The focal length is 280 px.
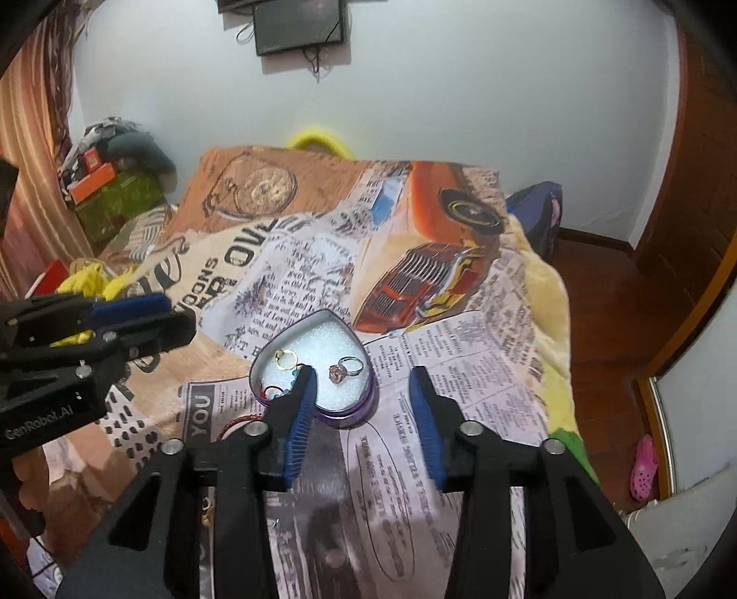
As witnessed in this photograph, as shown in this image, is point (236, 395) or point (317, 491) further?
point (236, 395)

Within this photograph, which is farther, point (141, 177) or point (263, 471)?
point (141, 177)

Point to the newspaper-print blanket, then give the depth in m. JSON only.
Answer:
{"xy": [483, 369], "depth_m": 0.234}

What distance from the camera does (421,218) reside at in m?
0.527

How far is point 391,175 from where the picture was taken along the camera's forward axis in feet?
2.122

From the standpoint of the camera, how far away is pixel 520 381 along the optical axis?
0.224 m

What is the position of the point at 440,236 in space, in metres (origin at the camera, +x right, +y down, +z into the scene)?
(0.143, -0.121, 0.480)

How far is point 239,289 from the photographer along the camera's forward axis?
0.935 feet

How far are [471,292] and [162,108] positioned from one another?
1.779 meters

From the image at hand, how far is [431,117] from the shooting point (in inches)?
41.47

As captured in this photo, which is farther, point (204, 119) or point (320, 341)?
point (204, 119)

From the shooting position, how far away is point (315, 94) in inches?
40.38

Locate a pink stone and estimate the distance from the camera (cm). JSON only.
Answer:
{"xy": [341, 372], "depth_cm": 22.1}

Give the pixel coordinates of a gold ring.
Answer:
(287, 356)

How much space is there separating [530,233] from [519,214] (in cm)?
10.5

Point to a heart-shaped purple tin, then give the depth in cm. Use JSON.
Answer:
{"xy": [353, 412], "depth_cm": 19.7}

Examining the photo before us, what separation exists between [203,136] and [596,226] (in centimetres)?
235.7

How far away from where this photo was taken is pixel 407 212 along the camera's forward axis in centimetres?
54.5

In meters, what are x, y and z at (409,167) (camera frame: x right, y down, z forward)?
(0.127, -0.348, 0.656)

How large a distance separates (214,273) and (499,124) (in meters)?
1.342

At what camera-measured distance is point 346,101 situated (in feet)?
3.426
